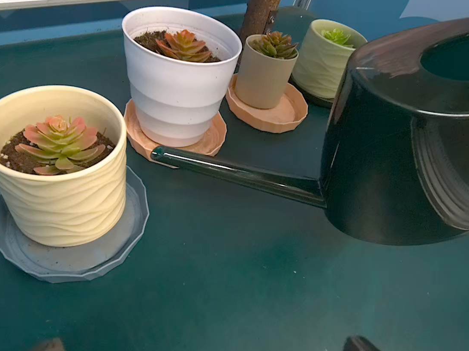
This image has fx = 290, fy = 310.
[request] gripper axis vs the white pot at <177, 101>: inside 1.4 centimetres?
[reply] No.
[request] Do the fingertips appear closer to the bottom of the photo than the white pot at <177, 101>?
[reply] Yes.
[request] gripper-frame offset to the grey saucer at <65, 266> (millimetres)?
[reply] 122 millimetres left, 92 millimetres down, 128 millimetres forward.
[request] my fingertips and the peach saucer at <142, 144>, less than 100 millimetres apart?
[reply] No.
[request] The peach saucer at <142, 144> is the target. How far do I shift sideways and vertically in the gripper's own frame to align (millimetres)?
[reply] 77 millimetres left, 40 millimetres down.
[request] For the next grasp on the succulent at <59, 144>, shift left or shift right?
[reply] Left.
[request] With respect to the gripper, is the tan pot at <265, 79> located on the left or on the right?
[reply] Right.
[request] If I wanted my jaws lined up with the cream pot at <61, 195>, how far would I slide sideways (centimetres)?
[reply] 10.4 centimetres left.
